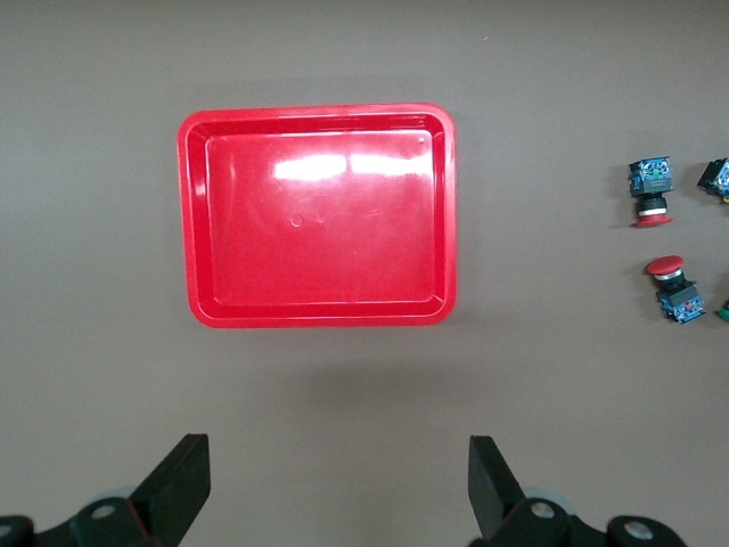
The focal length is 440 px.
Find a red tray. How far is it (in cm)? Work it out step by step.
Location: (320, 207)
Opposite edges: (182, 217), (454, 213)
Apparent size = √((454 − 182)² + (217 − 213)²) = 272 px
Actual size ≈ 32.9 cm
Depth = focal length × actual size ÷ apparent size = 440 × 32.9 ÷ 272 = 53.2 cm
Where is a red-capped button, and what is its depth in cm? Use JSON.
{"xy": [666, 264], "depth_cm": 52.7}
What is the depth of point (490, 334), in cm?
56.7
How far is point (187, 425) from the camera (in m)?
0.59
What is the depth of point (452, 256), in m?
0.53
